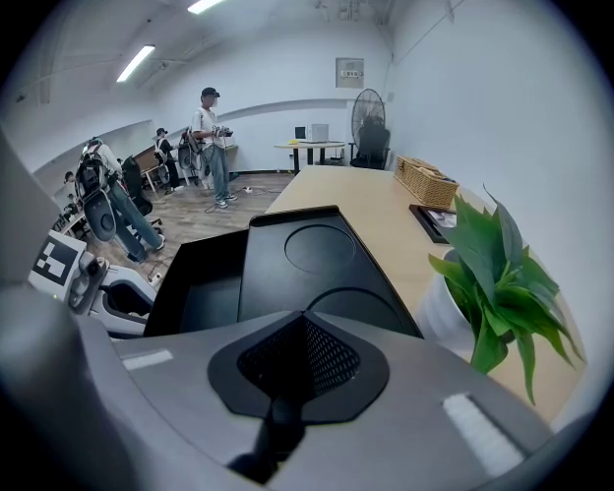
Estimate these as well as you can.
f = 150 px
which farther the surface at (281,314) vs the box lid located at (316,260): The box lid located at (316,260)
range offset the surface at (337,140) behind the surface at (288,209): 1.91 m
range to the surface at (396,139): 1.62 m
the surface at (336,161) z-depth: 2.35 m
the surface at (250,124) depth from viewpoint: 2.31 m
